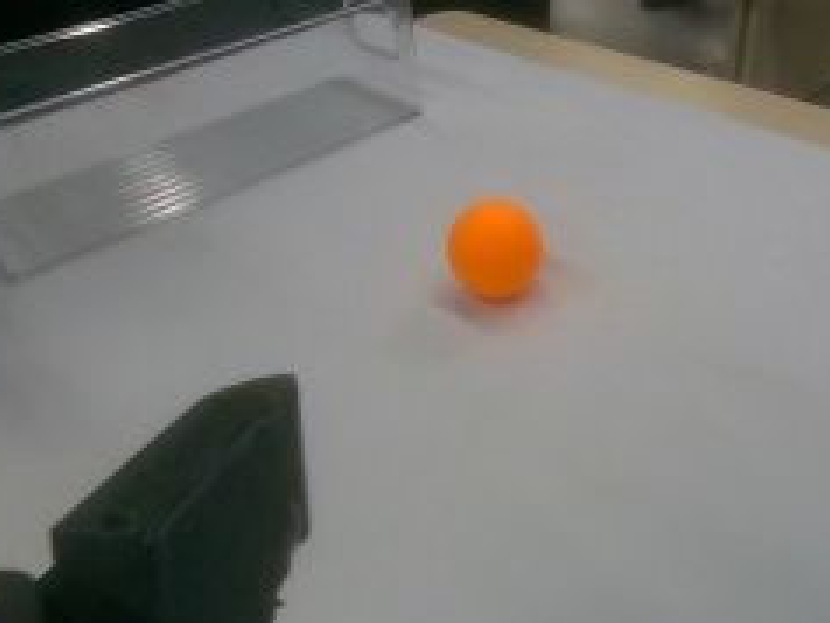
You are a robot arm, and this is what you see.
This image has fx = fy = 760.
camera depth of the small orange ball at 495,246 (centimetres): 31
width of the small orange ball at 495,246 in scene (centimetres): 4
